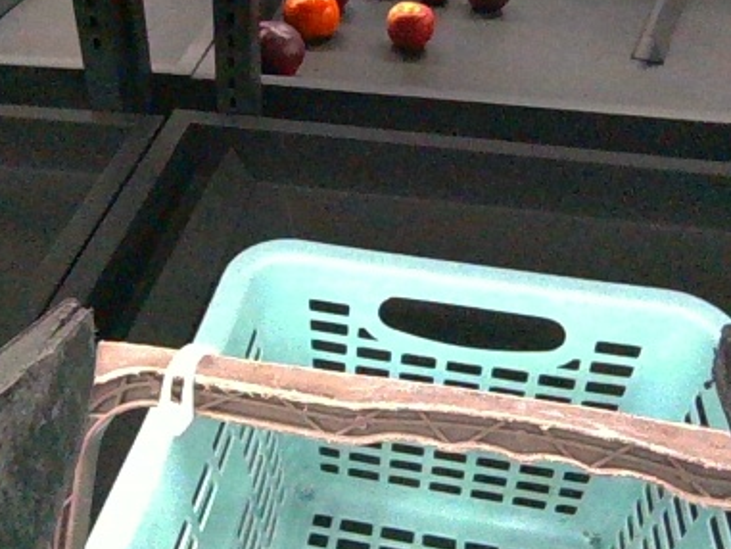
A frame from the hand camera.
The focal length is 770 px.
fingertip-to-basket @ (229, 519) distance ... 13.8 in
